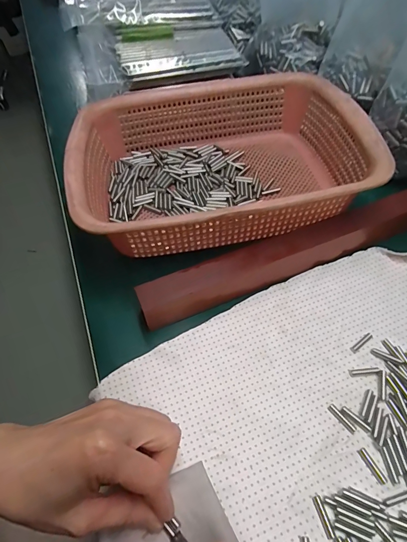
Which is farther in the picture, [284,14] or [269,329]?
[284,14]

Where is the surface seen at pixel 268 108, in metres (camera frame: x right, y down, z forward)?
(0.083, -0.208, 0.432)

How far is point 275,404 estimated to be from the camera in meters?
0.26

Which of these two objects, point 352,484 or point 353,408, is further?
point 353,408

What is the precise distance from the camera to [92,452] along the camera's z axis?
7.09 inches

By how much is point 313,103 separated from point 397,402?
1.089ft

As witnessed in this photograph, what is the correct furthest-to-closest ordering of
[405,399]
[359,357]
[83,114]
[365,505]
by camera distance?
[83,114] > [359,357] > [405,399] > [365,505]

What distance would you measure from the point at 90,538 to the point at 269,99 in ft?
1.74

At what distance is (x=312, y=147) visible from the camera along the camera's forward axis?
422mm

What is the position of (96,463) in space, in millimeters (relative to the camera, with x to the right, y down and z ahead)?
(-57, 102, 179)

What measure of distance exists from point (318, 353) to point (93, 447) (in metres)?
0.19

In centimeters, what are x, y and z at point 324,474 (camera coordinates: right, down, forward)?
(8.3, 14.0, 23.1)

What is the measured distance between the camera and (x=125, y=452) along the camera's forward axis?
0.19 meters

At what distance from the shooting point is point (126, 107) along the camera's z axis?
1.325ft

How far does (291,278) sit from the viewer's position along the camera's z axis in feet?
1.09

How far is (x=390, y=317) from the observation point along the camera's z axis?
304 mm

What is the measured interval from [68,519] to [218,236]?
0.23 meters

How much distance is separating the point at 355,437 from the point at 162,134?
0.39 metres

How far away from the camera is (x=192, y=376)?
0.904 feet

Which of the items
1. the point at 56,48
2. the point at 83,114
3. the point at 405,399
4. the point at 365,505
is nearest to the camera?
the point at 365,505

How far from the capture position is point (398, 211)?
13.10 inches

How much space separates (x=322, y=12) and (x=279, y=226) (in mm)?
329

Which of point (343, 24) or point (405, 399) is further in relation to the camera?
point (343, 24)
